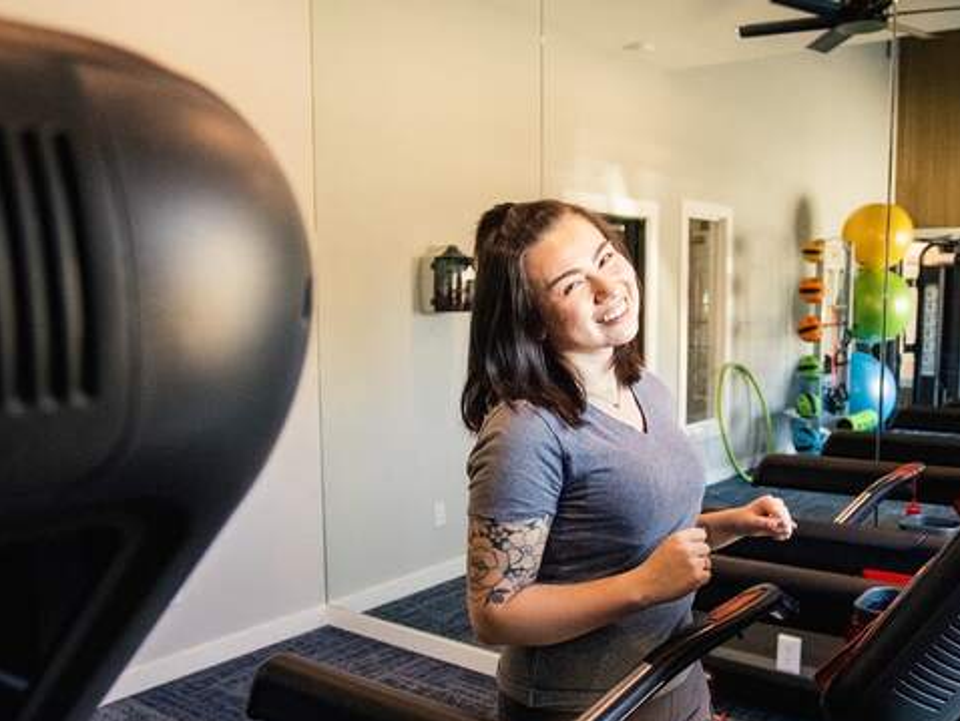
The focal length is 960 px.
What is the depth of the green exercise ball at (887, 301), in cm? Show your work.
Edges: (883, 270), (883, 340)
Actual size: about 23.8 cm
Apparent size = 340 - 270 = 70 px
Distance = focal length * actual size / apparent size = 960 * 23.8 / 70 = 326.4 cm
